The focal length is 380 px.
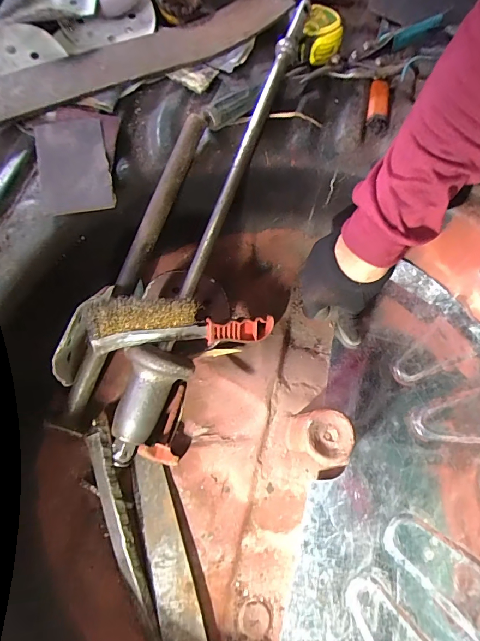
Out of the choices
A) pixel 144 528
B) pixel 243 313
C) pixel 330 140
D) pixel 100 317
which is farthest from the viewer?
pixel 243 313

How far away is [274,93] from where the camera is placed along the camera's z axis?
428 mm

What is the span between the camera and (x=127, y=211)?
42.6cm

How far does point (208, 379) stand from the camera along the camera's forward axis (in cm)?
46.5

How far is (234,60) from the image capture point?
480 millimetres

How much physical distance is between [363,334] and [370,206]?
191mm

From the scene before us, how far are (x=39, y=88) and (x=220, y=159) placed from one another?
0.223 metres

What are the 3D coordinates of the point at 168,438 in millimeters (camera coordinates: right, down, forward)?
(-83, 137, 441)

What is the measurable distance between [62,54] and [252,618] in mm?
677

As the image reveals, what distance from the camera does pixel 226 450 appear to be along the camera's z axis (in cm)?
42.6

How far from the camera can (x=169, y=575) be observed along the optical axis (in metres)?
0.388

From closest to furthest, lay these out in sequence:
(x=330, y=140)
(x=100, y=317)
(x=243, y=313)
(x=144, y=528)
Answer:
1. (x=100, y=317)
2. (x=144, y=528)
3. (x=330, y=140)
4. (x=243, y=313)

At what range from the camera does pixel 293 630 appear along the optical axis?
36.5cm

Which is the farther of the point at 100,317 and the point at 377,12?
the point at 377,12

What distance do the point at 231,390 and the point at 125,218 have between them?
0.767ft

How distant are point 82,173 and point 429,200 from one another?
345mm

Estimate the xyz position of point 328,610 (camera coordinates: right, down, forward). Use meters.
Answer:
(0.087, 0.283, 0.369)

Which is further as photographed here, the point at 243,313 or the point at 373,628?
the point at 243,313

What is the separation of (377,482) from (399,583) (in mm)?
94

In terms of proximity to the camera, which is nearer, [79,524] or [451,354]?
[79,524]

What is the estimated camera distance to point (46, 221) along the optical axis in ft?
1.261

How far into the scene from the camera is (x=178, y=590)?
1.254 ft

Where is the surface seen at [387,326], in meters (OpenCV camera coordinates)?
(0.199, 0.008, 0.509)
